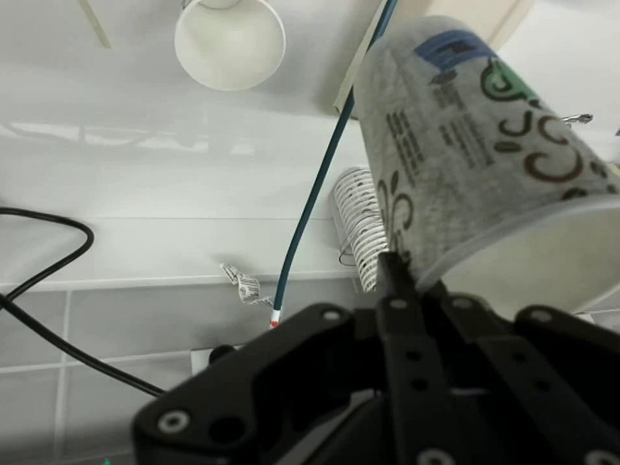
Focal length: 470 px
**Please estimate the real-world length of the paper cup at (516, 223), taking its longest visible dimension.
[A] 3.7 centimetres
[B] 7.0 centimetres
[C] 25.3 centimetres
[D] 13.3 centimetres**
D

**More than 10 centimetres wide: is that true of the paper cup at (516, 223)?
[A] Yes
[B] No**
B

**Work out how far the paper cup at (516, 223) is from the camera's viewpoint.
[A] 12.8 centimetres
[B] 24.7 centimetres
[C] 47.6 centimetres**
A

